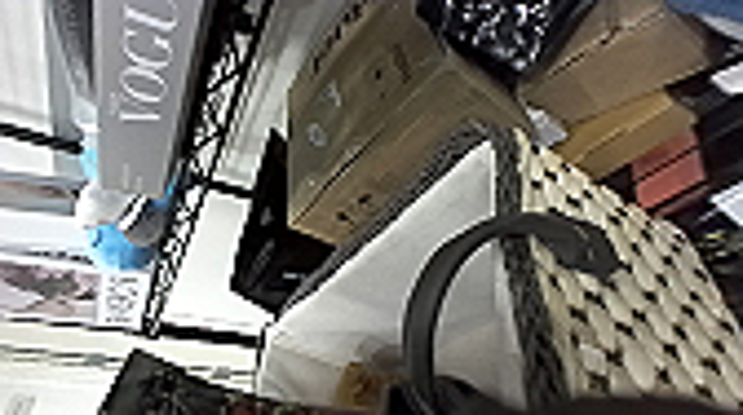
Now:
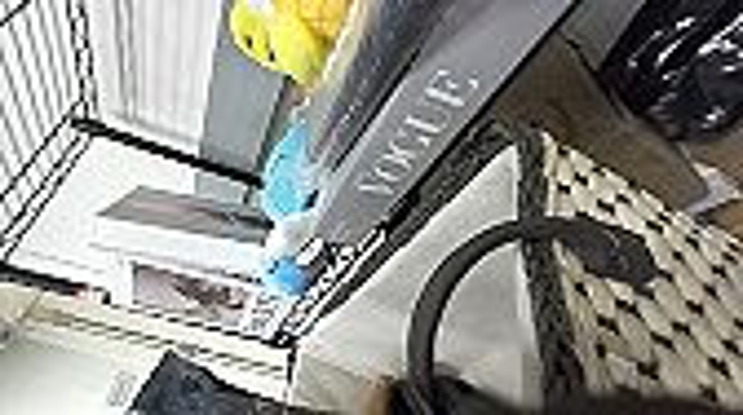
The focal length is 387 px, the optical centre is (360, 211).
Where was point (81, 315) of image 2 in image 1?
out of view
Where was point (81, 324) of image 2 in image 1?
out of view
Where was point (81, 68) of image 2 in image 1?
out of view
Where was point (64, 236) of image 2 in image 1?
out of view
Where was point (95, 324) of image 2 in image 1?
out of view
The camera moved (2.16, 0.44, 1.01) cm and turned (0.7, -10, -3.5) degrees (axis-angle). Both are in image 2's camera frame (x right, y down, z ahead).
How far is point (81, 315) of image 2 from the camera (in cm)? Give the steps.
Match in image 1: out of view, so can't triangulate
Estimated depth ≈ 225.0 cm
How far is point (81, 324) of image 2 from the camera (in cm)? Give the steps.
Match in image 1: out of view, so can't triangulate
Estimated depth ≈ 223.7 cm
